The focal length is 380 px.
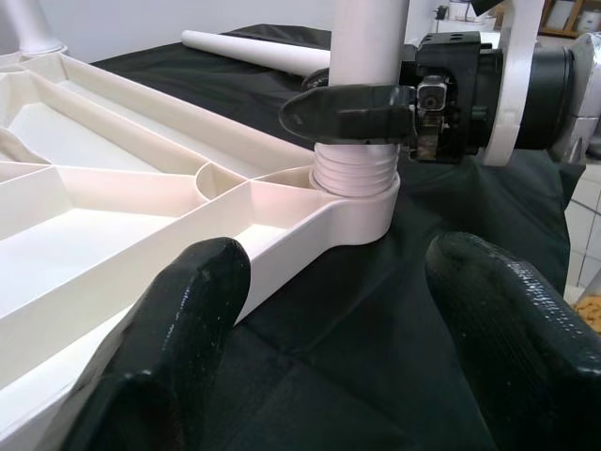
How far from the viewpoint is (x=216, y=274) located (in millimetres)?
80

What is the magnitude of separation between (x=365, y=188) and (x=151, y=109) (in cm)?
24.0

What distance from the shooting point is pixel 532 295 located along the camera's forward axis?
65 mm

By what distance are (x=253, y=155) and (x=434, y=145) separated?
5.36 inches

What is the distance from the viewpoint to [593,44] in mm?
156

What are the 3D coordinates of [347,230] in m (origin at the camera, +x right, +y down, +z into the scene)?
(0.028, 0.003, 0.222)

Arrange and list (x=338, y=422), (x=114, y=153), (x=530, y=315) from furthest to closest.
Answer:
(x=114, y=153) → (x=338, y=422) → (x=530, y=315)

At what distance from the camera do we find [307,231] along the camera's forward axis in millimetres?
198

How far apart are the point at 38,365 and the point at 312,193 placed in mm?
147

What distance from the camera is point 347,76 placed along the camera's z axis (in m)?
0.182

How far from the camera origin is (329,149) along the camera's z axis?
205mm

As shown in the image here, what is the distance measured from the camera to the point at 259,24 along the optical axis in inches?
29.77

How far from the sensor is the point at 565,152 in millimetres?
174

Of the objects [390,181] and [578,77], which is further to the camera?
[390,181]

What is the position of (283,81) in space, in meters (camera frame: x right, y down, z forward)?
(-0.021, -0.180, 0.477)

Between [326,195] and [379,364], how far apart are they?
9.3 centimetres

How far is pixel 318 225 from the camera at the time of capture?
20.4cm

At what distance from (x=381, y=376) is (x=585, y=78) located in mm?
151

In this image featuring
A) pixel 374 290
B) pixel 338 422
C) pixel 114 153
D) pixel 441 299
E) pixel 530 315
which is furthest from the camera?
pixel 114 153

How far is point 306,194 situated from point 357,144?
0.144ft

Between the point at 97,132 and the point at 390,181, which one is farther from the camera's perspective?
the point at 97,132

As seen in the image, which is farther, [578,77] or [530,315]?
[578,77]

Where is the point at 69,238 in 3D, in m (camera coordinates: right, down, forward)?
(-0.130, 0.007, 0.213)
